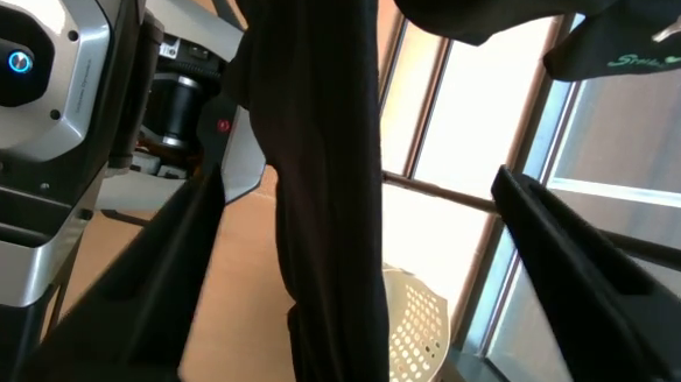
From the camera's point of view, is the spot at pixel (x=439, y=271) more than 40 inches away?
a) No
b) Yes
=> b
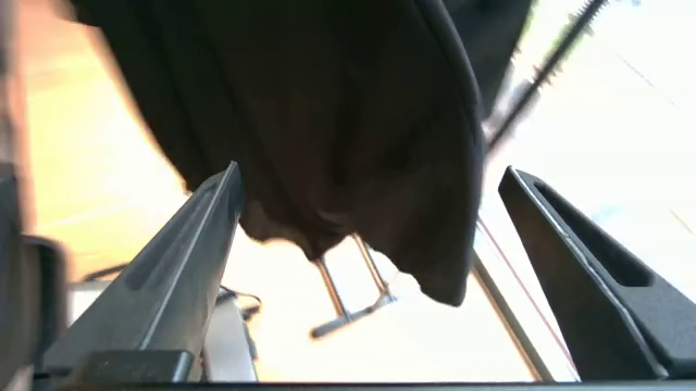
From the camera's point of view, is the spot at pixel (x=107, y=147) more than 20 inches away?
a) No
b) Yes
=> b
